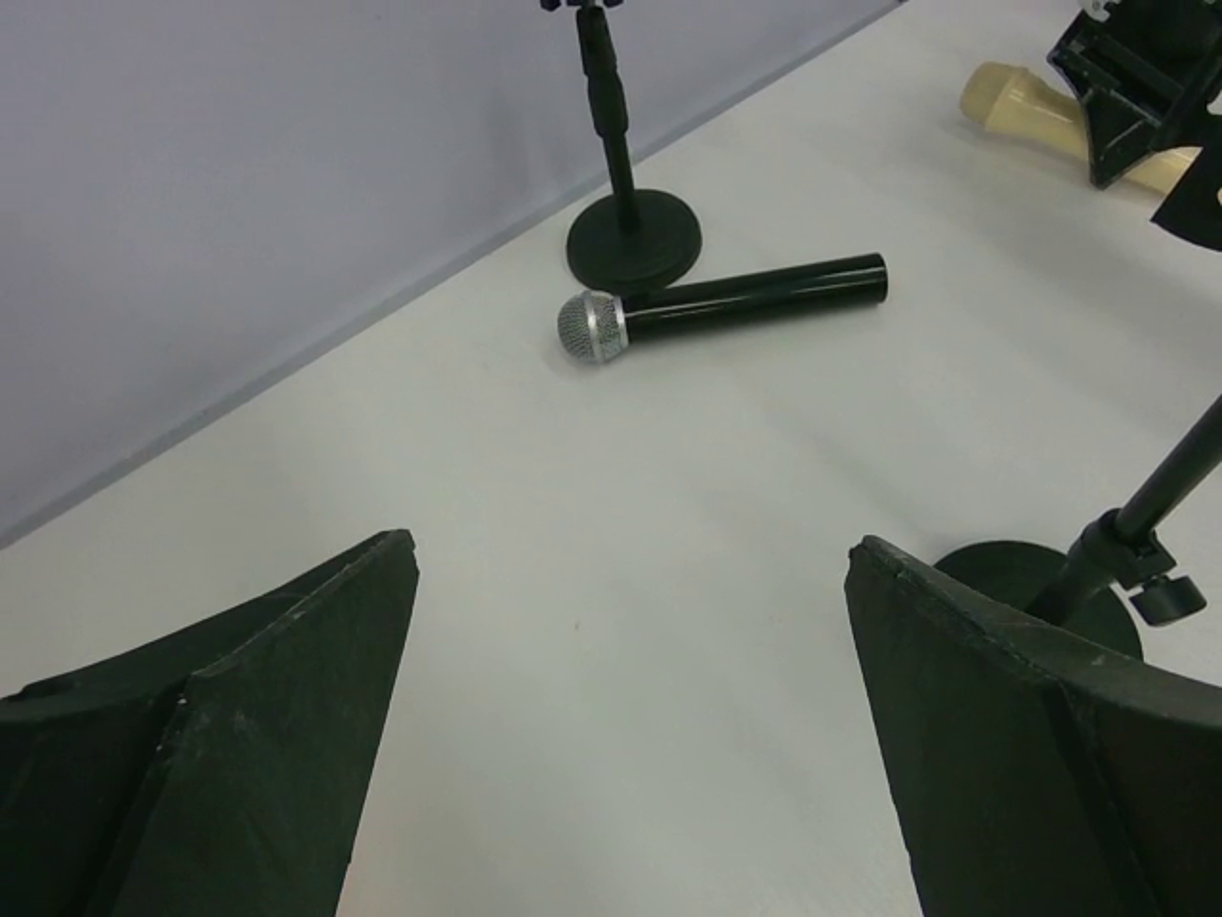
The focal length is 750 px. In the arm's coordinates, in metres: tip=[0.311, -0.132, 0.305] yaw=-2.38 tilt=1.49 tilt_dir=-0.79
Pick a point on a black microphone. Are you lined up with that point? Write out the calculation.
Black microphone: at (600, 323)
Where the gripper would land, going straight down: (723, 815)
Offset right in the picture ≈ -0.059 m
Offset up in the picture ≈ 0.300 m
Picture right, in the arm's axes = (cos(yaw), sin(yaw)) = (cos(-2.38), sin(-2.38)) = (-0.724, -0.690)
Picture up, in the arm's axes = (-sin(yaw), cos(yaw)) = (0.690, -0.724)
Move = offset right × picture right + offset up × picture up = -0.059 × (-0.724, -0.690) + 0.300 × (0.690, -0.724) = (0.250, -0.176) m
Target = tip + move = (0.311, -0.132) + (0.250, -0.176) = (0.561, -0.308) m
Length of the move = √(0.250² + (-0.176)²) = 0.306 m
Lined up (within 0.02 m)? 0.306 ≥ 0.02, so no
